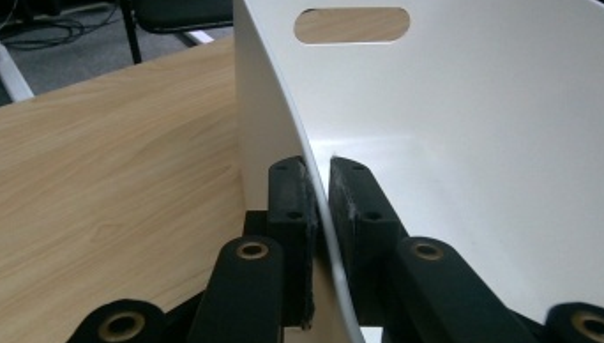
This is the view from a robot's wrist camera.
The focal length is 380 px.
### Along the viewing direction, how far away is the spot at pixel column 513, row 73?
roughly 25.7 centimetres

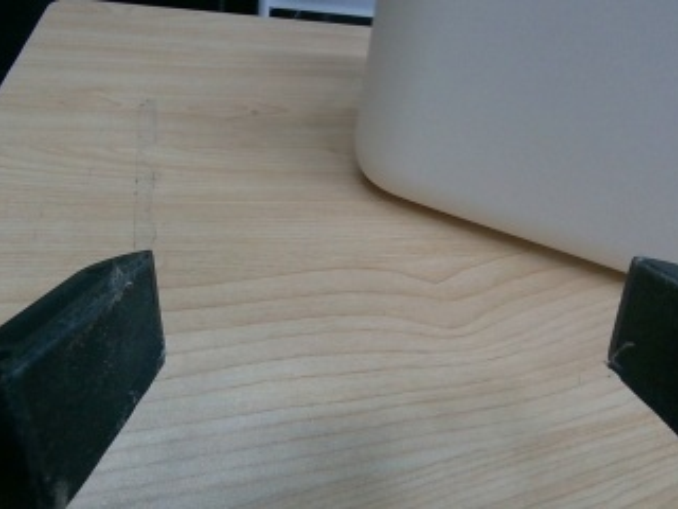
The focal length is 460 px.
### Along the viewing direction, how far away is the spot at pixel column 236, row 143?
roughly 25.9 centimetres

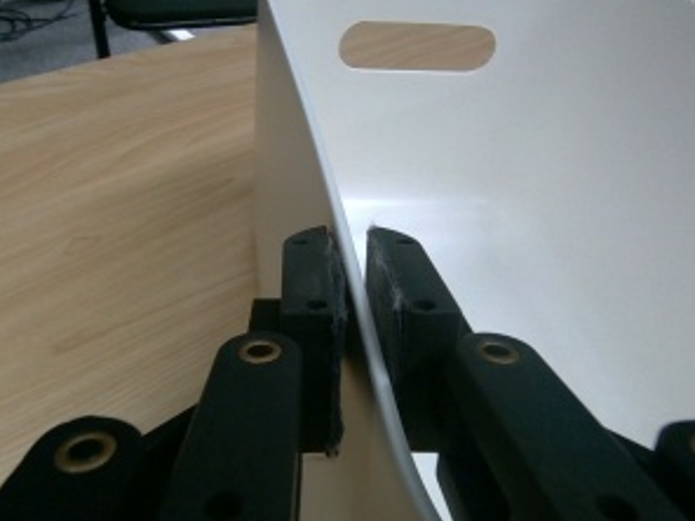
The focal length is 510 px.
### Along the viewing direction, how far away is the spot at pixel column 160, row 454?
roughly 6.2 centimetres

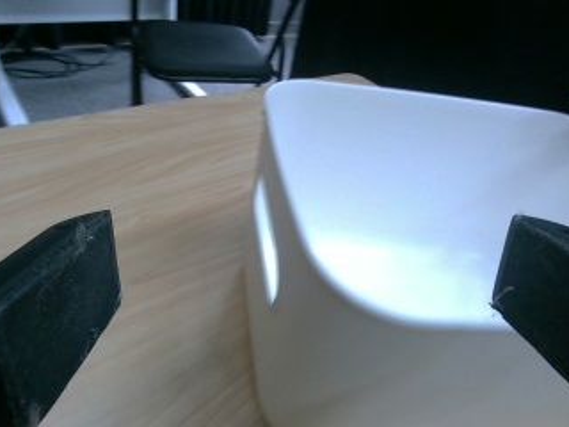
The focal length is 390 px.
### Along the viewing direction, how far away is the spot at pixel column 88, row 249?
roughly 7.8 centimetres

